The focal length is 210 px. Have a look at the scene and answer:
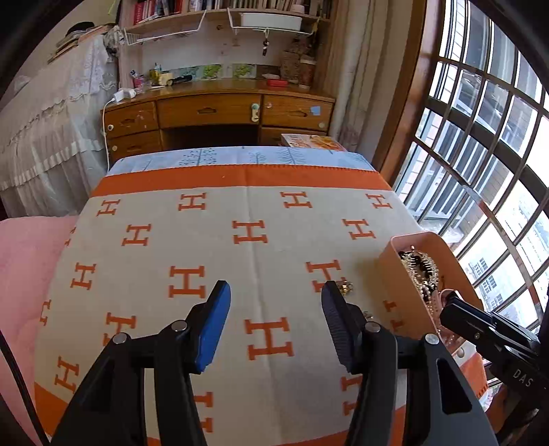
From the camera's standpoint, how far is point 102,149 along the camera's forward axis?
83.1 cm

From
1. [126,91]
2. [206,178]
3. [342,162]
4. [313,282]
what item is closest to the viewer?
[313,282]

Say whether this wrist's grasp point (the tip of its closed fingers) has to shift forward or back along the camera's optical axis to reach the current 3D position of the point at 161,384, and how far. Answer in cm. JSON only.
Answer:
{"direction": "back", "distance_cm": 8.6}

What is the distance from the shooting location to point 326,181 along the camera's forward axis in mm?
405

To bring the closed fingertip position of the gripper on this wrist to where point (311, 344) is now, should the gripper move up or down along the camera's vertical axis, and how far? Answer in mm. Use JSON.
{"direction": "down", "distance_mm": 82}

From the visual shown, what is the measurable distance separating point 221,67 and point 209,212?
1302mm

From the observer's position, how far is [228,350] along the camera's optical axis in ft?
0.609

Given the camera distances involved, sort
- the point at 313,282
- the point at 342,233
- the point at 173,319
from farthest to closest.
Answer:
the point at 342,233 → the point at 313,282 → the point at 173,319

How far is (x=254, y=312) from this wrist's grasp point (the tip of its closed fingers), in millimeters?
104

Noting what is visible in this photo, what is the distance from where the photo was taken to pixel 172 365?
53 millimetres

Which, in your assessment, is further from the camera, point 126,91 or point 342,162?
point 126,91

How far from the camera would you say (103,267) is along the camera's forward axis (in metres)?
0.225

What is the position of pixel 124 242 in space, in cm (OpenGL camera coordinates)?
(-22.2, -1.4, -25.8)

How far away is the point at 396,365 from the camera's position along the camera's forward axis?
0.167ft

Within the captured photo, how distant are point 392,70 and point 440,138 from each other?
34.6 cm

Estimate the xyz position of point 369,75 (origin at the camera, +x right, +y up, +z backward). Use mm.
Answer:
(431, 703, -676)

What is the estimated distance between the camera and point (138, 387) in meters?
0.044

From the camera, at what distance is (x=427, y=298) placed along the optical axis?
0.735 feet

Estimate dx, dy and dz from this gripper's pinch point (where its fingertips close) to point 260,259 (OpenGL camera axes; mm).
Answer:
(-16, 1, -135)

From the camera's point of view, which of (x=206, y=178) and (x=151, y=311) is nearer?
(x=151, y=311)

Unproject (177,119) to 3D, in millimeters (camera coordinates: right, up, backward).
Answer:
(-451, 536, -816)

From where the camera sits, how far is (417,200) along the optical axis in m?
1.072

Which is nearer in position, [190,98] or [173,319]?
[173,319]

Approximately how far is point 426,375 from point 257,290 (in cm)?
20.5

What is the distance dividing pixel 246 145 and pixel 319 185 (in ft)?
2.457

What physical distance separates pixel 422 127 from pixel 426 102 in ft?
0.392

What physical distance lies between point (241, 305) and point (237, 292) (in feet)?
0.052
